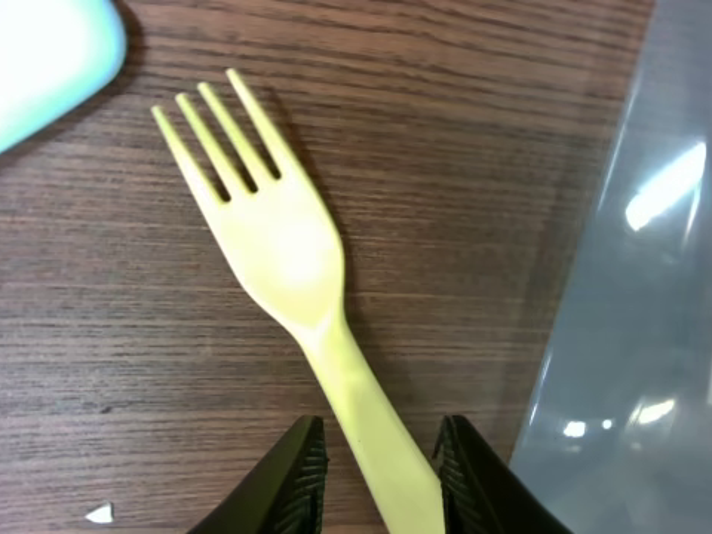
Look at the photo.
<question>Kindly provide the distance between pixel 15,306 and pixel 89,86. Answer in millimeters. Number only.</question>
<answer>54</answer>
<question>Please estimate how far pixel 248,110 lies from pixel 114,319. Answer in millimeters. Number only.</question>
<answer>59</answer>
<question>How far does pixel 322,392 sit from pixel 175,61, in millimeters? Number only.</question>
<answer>87</answer>
